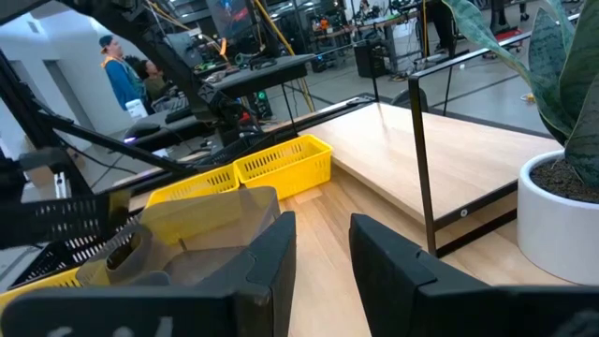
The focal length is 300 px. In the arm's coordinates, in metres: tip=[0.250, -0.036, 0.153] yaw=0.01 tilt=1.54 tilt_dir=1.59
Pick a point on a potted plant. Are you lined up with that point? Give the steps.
Potted plant: at (558, 182)
Going straight down, the gripper lands: below the image
Error right in the image ~ 0.172 m
Error up in the image ~ 0.117 m
Image right, in the arm's axes = (cos(yaw), sin(yaw)) = (cos(0.01), sin(0.01)) = (1.000, 0.010)
Image up, in the arm's axes = (-sin(yaw), cos(yaw)) = (-0.010, 1.000)
Move = error right * image right + error up * image up = 0.172 * (1.000, 0.010) + 0.117 * (-0.010, 1.000) = (0.171, 0.119) m
Goal = tip + move = (0.250, -0.036) + (0.171, 0.119) = (0.421, 0.083) m
Distance to move = sqrt(0.171**2 + 0.119**2) = 0.208 m
Lined up (within 0.02 m)? 0.208 >= 0.02, so no
